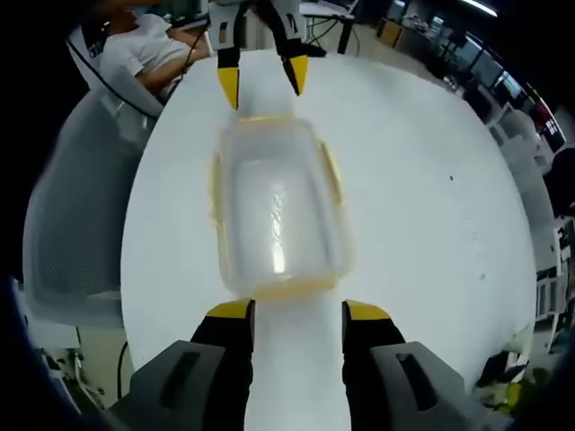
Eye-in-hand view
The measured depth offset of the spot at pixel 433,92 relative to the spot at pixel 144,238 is 23.8 cm.
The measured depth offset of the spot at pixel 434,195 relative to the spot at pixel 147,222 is 5.2 cm.
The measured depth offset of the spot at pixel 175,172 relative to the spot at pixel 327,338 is 5.7 cm.
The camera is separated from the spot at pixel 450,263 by 22.0 cm.
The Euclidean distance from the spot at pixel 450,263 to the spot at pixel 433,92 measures 63.0 cm.
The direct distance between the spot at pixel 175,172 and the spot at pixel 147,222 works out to 8.4 cm.
